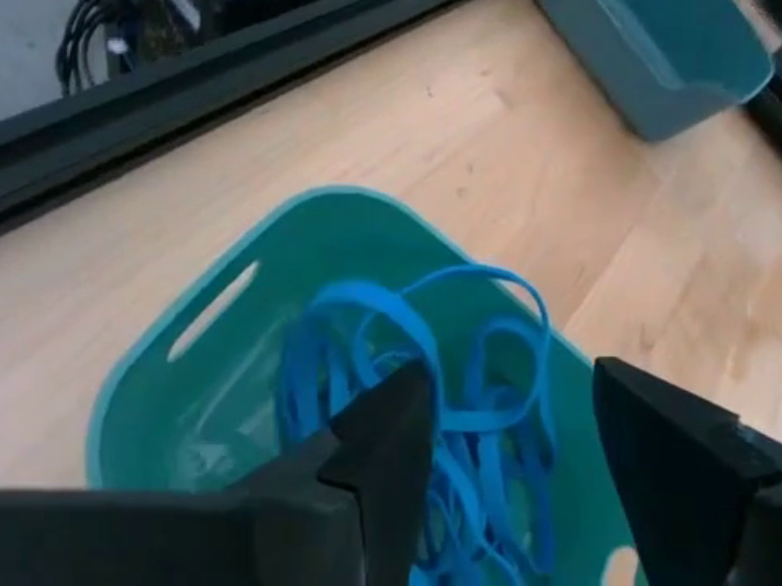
Query: Do we move right or left to line up with the teal basket at 180,430?
Result: left
Query: In gripper-forward terms, how far away is the teal basket at 180,430 from the tips in centimeters?
Result: 3.3 cm
Query: As seen by the hand camera, should the hand move up or down to line up on the teal basket at 180,430?
Result: down
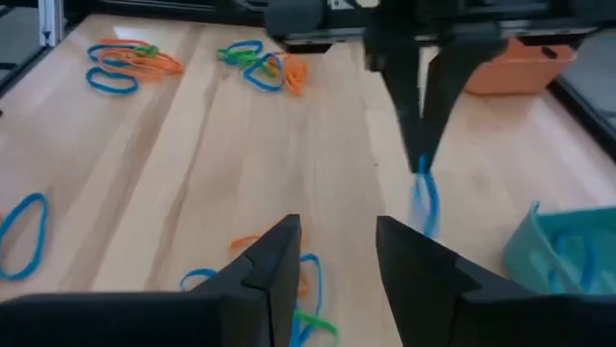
Query: Do we move right or left to line up with the corner teal basket at 535,268?
Result: right
Query: In gripper-forward terms, how far away is the corner teal basket at 535,268 from the tips in centimeters?
Result: 9.5 cm
Query: As seen by the hand camera, should the hand move up or down to line up on the corner teal basket at 535,268?
Result: down
